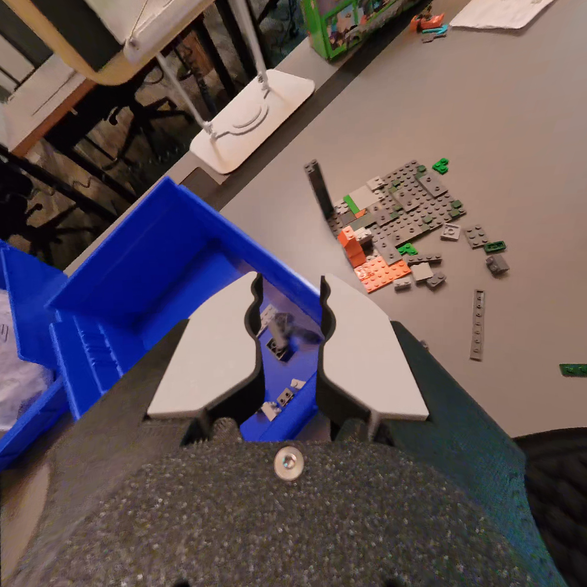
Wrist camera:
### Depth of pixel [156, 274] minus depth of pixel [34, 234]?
-134 centimetres

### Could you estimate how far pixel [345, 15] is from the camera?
39 centimetres

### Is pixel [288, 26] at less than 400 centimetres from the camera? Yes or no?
yes

